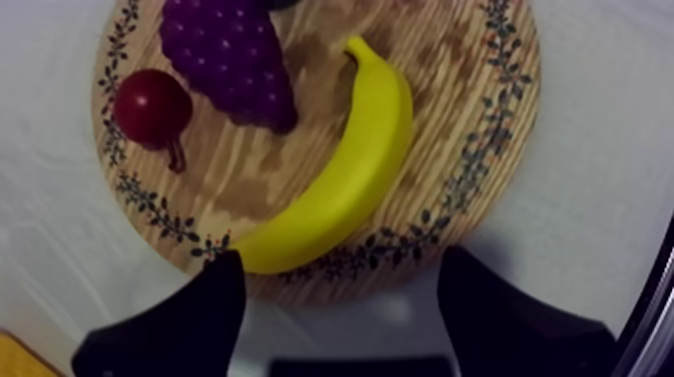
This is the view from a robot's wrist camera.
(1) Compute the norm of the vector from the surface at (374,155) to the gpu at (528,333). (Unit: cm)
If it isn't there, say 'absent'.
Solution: absent
(2) How much is the distance from the banana at (341,180) to the surface at (599,125), in cm? If it isn't there, say 'absent'.
Solution: 18.2 cm
(3) From this vantage point, how far off is the small red fruit, in cm? If it isn't there, say 'absent'.
Solution: 22.1 cm
